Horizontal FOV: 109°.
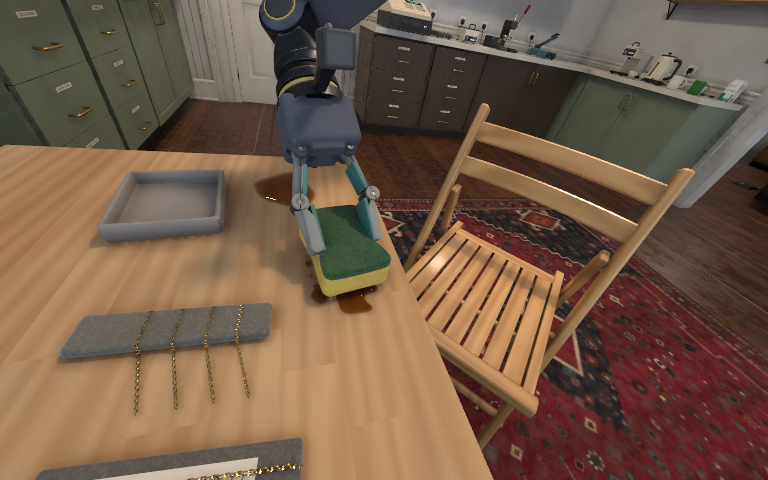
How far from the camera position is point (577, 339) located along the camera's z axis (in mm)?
1213

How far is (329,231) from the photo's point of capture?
270 mm

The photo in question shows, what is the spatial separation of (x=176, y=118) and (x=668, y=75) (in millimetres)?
4507

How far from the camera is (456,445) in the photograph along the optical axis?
177mm

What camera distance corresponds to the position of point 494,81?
8.986ft

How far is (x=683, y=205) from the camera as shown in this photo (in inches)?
103.47

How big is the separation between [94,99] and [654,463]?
2.621m

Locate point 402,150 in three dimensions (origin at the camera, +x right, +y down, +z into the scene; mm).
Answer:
(173, -835, 2574)

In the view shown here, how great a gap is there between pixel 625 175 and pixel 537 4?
3540 millimetres

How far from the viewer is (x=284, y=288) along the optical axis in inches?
9.75

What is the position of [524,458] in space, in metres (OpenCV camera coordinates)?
(0.424, 0.660, 0.833)

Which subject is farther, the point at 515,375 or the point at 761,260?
the point at 761,260

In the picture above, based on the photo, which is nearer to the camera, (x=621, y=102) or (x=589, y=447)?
(x=589, y=447)

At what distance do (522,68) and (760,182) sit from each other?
13.912ft

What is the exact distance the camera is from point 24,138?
985 mm

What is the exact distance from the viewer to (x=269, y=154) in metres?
2.069

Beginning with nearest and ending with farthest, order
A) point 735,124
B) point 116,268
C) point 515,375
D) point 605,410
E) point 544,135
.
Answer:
1. point 116,268
2. point 515,375
3. point 605,410
4. point 735,124
5. point 544,135

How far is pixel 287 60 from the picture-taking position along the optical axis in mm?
260

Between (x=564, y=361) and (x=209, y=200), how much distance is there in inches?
52.73

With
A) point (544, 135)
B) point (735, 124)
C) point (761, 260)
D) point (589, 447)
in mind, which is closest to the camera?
point (589, 447)

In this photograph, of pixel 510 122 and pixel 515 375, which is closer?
pixel 515 375

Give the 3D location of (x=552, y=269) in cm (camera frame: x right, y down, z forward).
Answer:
(95.7, 16.7, 156.6)

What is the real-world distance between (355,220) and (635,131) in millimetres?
3374
